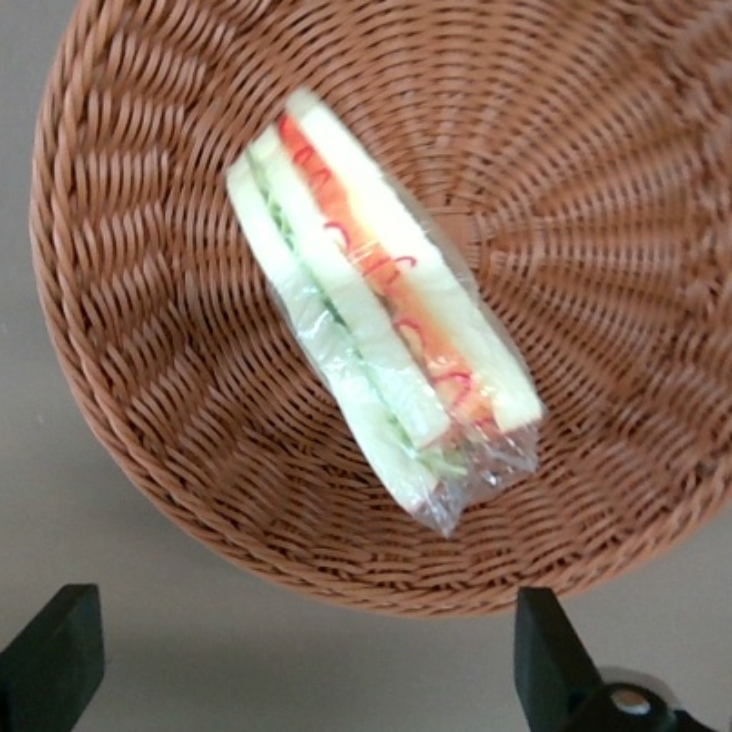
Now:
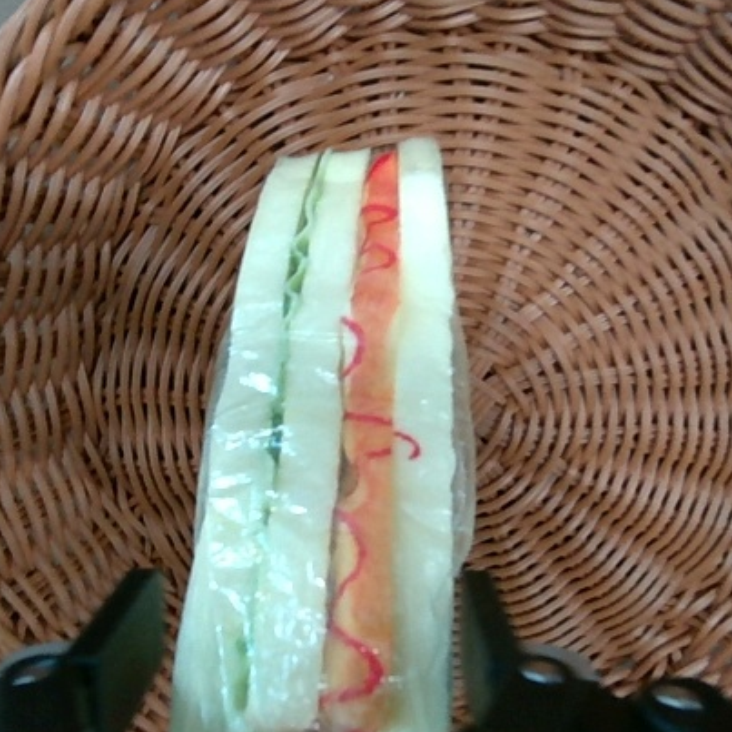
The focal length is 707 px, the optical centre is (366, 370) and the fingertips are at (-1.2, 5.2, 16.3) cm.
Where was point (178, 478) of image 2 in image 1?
[316, 411]
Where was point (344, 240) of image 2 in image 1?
[295, 185]
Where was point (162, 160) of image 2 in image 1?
[162, 228]
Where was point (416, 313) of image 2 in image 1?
[360, 190]
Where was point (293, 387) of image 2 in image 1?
[324, 281]
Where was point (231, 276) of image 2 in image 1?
[252, 262]
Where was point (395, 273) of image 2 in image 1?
[333, 178]
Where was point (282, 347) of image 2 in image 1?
[303, 266]
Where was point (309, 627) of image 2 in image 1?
[420, 386]
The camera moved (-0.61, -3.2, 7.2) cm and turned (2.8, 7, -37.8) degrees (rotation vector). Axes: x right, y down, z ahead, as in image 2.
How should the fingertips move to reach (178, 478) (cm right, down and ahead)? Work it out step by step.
Same point in image 1: (316, 411)
Lens distortion: small
Without the rotation = (316, 411) rotated by (-2.8, -7, 37.8) degrees = (208, 376)
Parallax in y = 376 − 478 = -102 px
Pixels from centre = 376 − 370 = 6 px
Depth = (focal length × move down − pixels from centre × move ahead) / parallax = (707 × (-3.2) − 6 × 7.2) / (-102) = (-2262.4 − 43.2) / (-102) = -2305.6 / (-102) = 22.6 cm
Right of the camera = (x − centre x) × depth / focal length = (178 − 366) × 22.6 / 707 = -6.0 cm
Down from the camera = (y − centre y) × depth / focal length = (478 − 370) × 22.6 / 707 = 3.5 cm
From the fingertips = (right, down, depth) − fingertips = (-6.0, 3.5, 22.6) − (-1.2, 5.2, 16.3) = (-4.8, -1.7, 6.3) cm
Between the fingers? no
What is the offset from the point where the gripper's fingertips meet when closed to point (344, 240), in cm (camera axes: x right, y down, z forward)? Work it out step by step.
Same point in image 1: (295, 185)
Lens distortion: small
Without the rotation = (295, 185) rotated by (-2.8, -7, 37.8) degrees = (332, 186)
Parallax in y = 186 − 240 = -54 px
Pixels from centre = 186 − 370 = -184 px
Depth = (focal length × move down − pixels from centre × move ahead) / parallax = (707 × (-3.2) − (-184) × 7.2) / (-54) = (-2262.4 − (-1324.8)) / (-54) = -937.6 / (-54) = 17.4 cm
Right of the camera = (x − centre x) × depth / focal length = (344 − 366) × 17.4 / 707 = -0.5 cm
Down from the camera = (y − centre y) × depth / focal length = (240 − 370) × 17.4 / 707 = -3.2 cm
From the fingertips = (right, down, depth) − fingertips = (-0.5, -3.2, 17.4) − (-1.2, 5.2, 16.3) = (0.7, -8.4, 1.1) cm
Between the fingers? no
